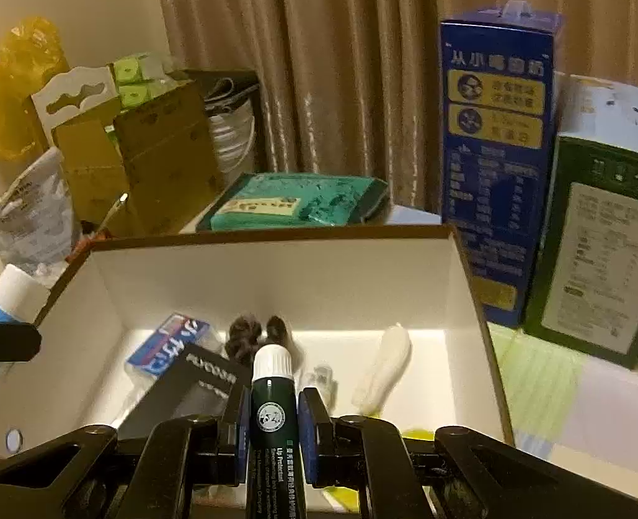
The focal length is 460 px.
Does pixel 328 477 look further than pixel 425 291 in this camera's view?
No

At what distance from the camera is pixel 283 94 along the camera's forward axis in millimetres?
1565

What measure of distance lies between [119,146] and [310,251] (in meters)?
0.861

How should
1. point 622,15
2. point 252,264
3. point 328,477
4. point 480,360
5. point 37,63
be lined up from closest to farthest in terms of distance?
point 328,477 < point 480,360 < point 252,264 < point 622,15 < point 37,63

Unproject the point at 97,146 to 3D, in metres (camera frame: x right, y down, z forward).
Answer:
(-0.562, -0.298, 1.071)

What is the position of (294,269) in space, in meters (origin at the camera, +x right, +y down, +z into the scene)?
(-0.021, 0.009, 0.410)

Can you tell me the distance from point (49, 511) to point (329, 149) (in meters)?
1.652

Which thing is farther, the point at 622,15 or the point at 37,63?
the point at 37,63

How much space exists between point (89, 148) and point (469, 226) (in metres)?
1.031

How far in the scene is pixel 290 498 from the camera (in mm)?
99

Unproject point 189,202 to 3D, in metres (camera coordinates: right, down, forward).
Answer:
(-0.391, -0.177, 1.369)

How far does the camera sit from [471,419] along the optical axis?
29.7cm

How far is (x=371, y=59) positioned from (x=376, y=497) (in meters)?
1.472

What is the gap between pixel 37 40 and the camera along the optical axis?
4.015 feet

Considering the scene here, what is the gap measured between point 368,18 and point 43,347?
1321mm

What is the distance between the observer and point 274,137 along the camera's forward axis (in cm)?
165.4

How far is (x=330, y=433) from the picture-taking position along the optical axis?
99 millimetres

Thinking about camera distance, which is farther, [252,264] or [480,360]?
[252,264]

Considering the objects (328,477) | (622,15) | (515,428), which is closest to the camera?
(328,477)

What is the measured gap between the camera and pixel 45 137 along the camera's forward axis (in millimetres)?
1213

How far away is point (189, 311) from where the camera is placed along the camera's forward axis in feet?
1.472

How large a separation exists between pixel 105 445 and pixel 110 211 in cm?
115.5

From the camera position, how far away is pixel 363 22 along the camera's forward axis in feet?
4.274
